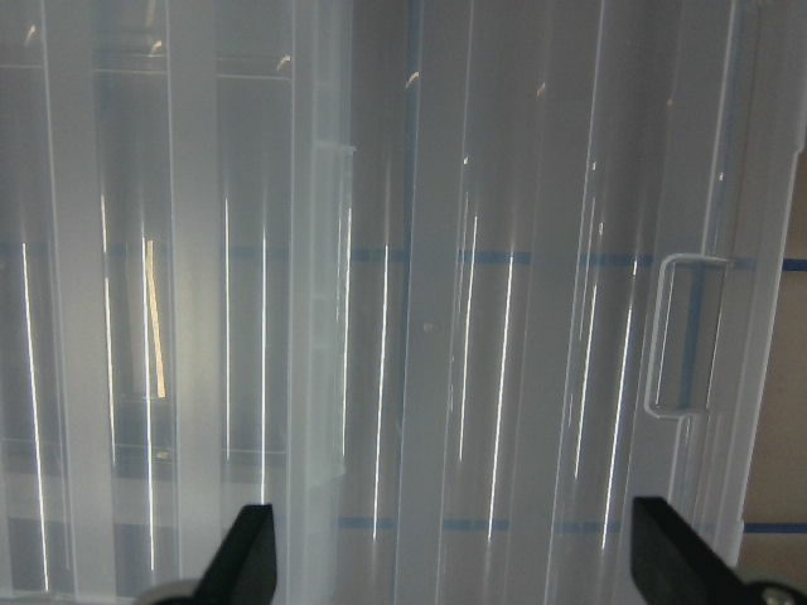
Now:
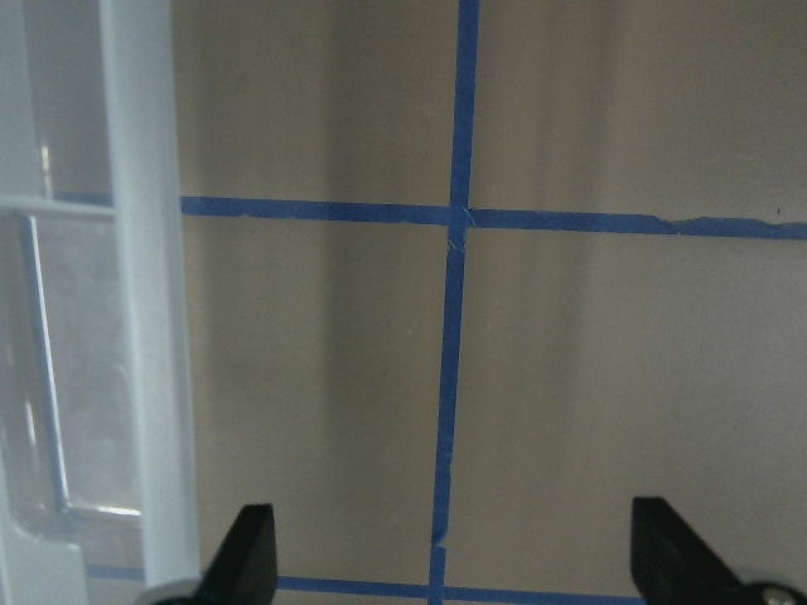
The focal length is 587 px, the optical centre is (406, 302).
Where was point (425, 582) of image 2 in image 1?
hidden
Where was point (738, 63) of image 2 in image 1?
out of view
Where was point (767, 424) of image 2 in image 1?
out of view
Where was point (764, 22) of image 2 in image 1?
out of view
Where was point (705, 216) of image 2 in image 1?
out of view
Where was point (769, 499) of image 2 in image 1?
out of view
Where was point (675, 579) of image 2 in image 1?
on the gripper
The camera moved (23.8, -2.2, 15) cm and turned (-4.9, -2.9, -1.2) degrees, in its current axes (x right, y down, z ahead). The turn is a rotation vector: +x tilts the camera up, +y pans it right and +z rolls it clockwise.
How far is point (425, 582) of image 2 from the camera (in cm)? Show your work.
In image 1: hidden, so can't triangulate
Estimated depth ≈ 37.7 cm
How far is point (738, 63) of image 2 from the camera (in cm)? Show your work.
In image 1: out of view, so can't triangulate
Estimated depth ≈ 28.9 cm
